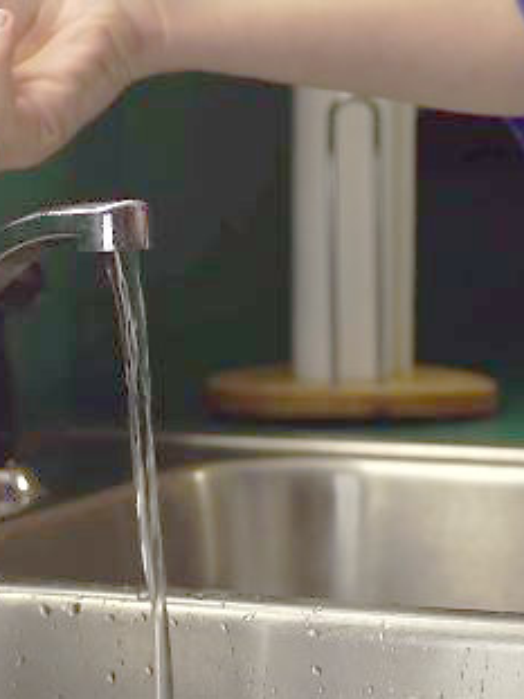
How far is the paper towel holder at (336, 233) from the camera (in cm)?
228.2
